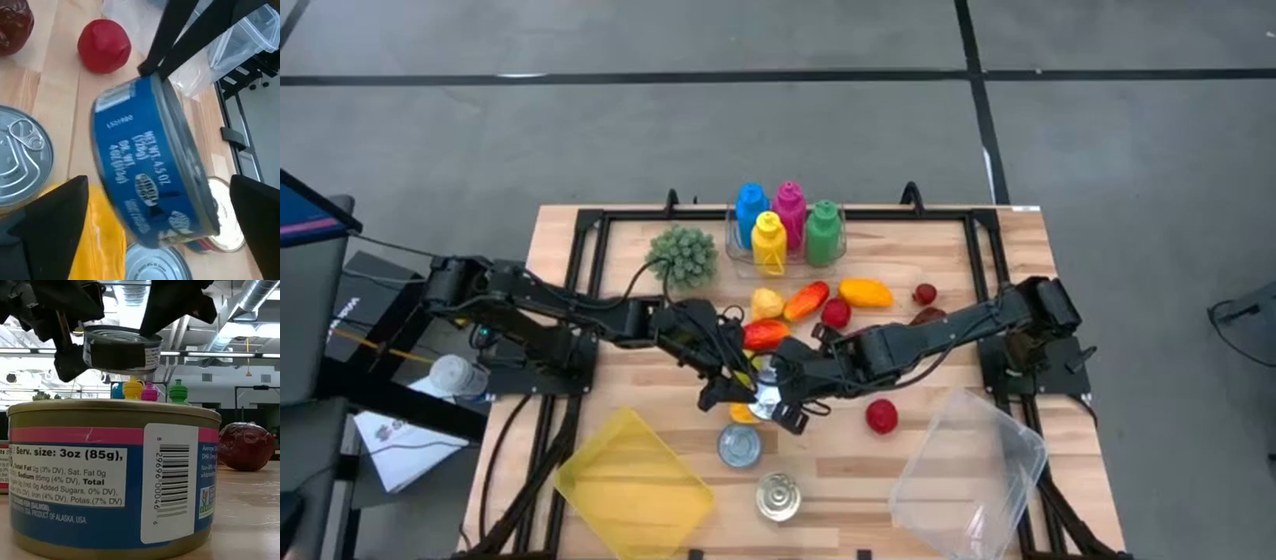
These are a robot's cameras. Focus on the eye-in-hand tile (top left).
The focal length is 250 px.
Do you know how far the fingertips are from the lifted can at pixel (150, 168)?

From the fingertips, the distance to the lifted can at pixel (150, 168) comes to 2.5 centimeters.

